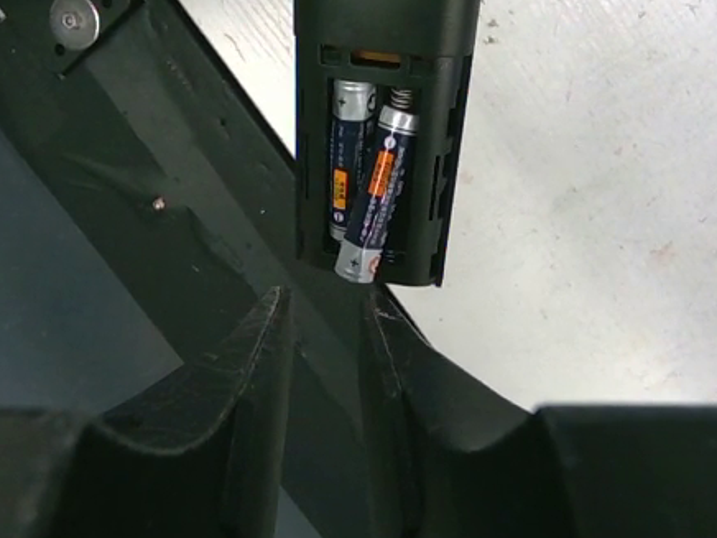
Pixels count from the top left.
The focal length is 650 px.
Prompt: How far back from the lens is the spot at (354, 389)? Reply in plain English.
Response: The spot at (354, 389) sits 383 millimeters from the camera.

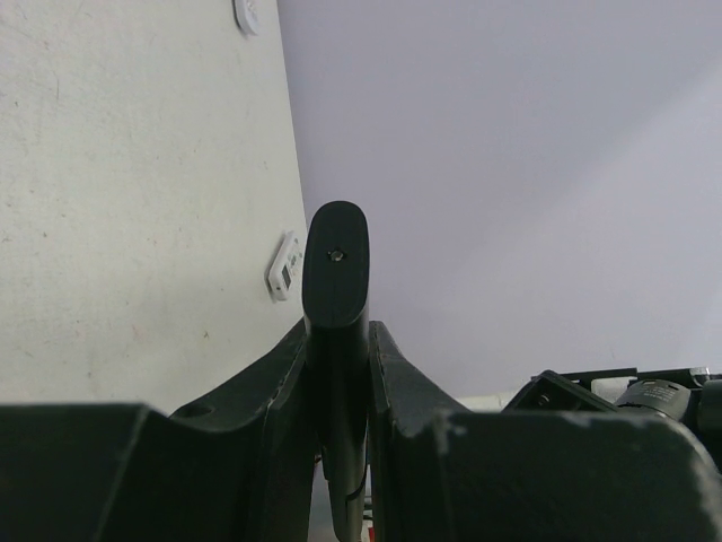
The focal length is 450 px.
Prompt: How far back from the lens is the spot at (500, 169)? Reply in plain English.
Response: The spot at (500, 169) sits 801 millimeters from the camera.

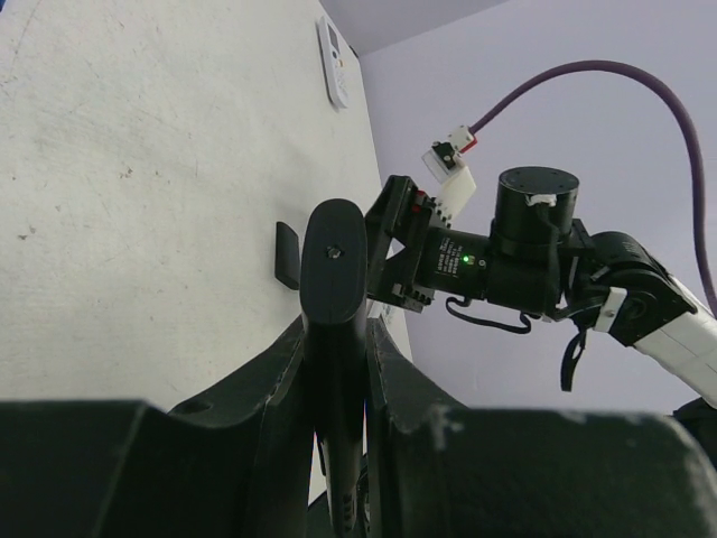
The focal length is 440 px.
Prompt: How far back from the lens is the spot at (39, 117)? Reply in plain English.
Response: The spot at (39, 117) sits 225 millimeters from the camera.

